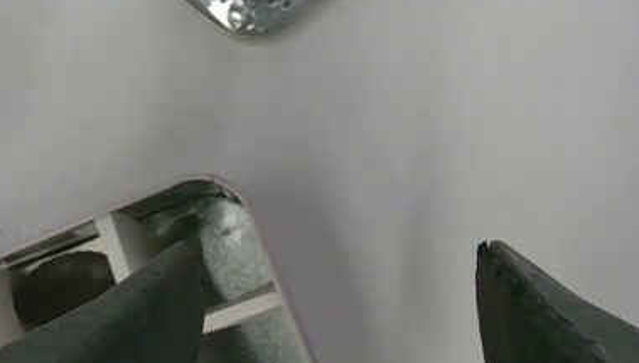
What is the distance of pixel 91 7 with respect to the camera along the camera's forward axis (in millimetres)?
296

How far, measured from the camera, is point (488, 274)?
0.14 m

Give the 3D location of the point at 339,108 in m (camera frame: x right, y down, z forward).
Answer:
(0.008, -0.029, 0.294)

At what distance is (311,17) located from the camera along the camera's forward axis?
11.79 inches

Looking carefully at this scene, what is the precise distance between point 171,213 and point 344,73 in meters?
0.09

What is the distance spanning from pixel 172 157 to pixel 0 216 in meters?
0.07

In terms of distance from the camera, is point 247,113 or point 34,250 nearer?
point 34,250

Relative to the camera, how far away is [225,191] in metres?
0.26

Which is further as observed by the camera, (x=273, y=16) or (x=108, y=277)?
(x=273, y=16)

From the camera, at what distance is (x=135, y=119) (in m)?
0.29

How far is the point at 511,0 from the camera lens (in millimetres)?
304

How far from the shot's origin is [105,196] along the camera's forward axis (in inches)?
11.24

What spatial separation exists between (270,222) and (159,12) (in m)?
0.10

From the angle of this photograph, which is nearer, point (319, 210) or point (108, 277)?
point (108, 277)

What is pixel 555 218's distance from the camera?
29.2 centimetres

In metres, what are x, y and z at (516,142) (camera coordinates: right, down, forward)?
(0.081, -0.016, 0.296)

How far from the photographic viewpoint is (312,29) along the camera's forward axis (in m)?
0.30

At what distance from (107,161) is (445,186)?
13.4 centimetres

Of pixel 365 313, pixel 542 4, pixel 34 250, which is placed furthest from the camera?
pixel 542 4

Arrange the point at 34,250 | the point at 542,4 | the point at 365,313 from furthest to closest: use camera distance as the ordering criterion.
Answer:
the point at 542,4 > the point at 365,313 > the point at 34,250

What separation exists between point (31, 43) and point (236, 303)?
5.57 inches

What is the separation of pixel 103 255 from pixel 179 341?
0.443ft

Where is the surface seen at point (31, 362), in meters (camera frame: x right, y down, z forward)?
(-0.034, 0.021, 0.086)
